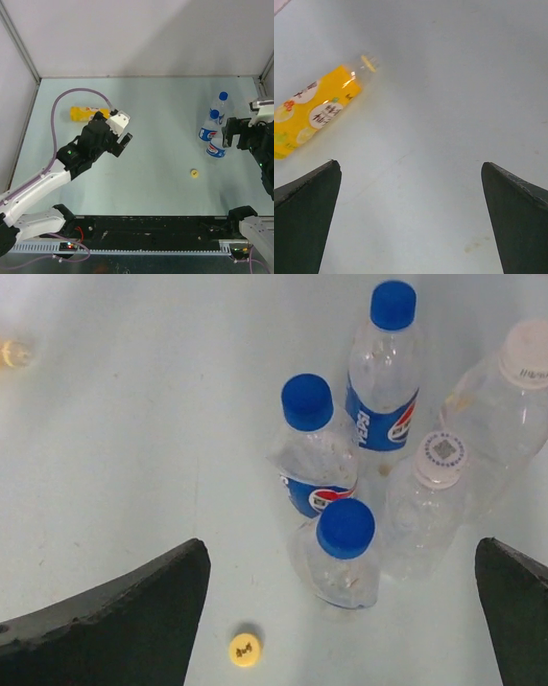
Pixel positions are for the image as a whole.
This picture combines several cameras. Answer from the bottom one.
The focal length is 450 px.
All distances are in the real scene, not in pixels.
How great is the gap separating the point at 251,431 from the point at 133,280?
294 millimetres

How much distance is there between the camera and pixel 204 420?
21.21 inches

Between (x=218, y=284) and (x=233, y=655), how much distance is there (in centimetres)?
47.1

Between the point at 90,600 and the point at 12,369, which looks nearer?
the point at 90,600

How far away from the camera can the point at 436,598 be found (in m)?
0.424

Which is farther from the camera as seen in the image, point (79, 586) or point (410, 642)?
point (79, 586)

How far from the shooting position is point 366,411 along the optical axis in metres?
0.366

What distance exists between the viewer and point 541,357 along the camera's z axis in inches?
9.95

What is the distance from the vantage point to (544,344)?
254 millimetres

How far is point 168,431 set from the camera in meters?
0.539

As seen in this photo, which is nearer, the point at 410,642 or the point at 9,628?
the point at 9,628

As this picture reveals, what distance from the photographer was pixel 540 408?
0.276m

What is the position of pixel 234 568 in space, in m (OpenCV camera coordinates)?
(-0.038, 0.089, 0.464)

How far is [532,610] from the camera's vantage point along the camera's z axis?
93 mm

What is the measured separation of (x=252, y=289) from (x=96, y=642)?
0.598 metres

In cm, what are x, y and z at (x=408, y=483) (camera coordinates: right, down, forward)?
(8.7, 0.2, 28.2)

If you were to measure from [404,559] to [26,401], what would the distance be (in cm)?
47.6
